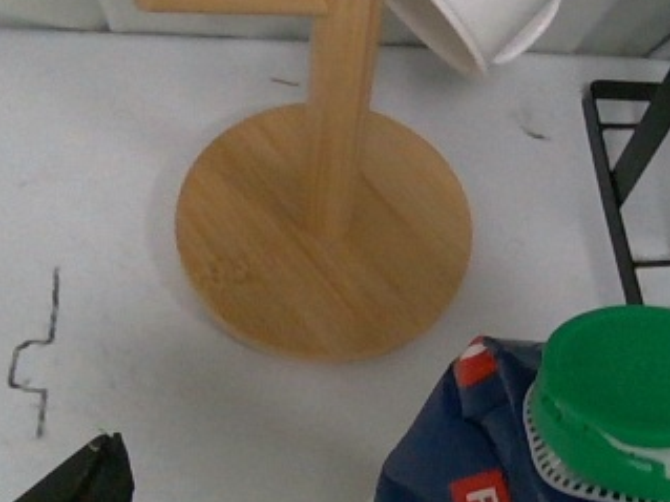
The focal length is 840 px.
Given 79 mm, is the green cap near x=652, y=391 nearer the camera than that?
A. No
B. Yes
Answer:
A
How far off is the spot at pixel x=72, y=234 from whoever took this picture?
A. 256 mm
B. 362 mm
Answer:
B
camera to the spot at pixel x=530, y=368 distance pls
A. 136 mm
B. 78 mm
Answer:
A
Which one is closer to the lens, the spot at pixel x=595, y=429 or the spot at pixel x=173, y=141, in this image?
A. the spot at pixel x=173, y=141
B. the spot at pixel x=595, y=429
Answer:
B
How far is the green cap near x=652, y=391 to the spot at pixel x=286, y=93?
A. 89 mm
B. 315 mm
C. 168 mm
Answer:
B
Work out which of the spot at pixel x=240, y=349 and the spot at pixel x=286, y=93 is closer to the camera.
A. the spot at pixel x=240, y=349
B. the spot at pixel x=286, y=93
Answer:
A
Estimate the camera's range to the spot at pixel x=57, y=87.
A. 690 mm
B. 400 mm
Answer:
B
